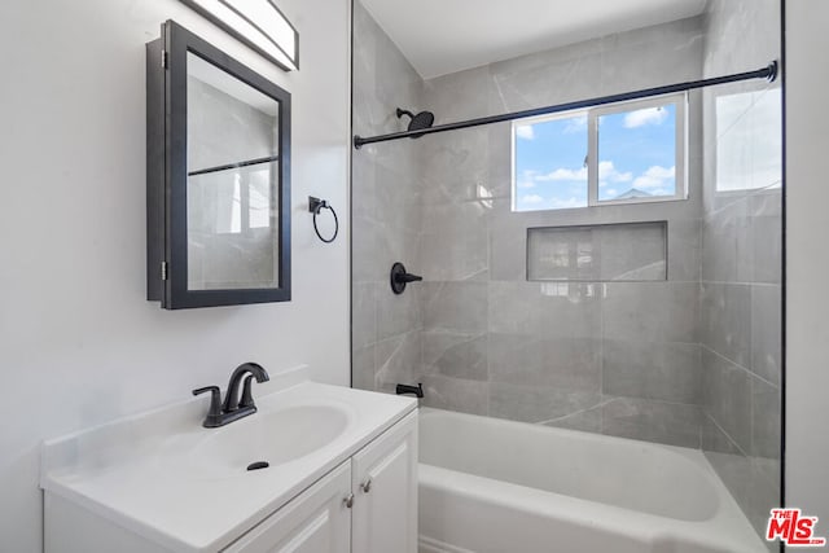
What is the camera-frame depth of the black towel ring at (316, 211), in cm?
156.4
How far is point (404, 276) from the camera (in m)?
2.258
